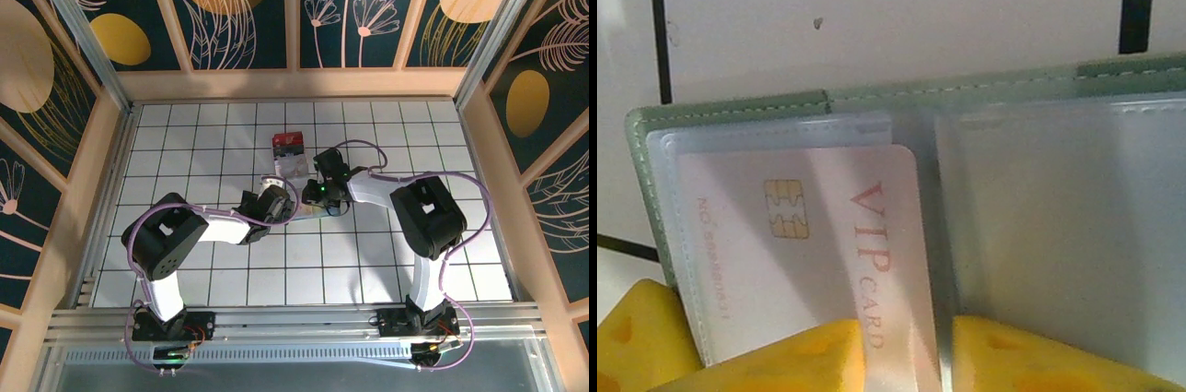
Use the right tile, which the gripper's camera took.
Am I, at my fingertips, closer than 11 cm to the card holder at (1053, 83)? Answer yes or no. yes
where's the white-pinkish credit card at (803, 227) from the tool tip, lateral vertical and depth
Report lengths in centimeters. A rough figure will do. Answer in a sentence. Relative to the gripper's fingertips, the white-pinkish credit card at (803, 227) is positioned 2 cm left, 2 cm up and 1 cm forward.
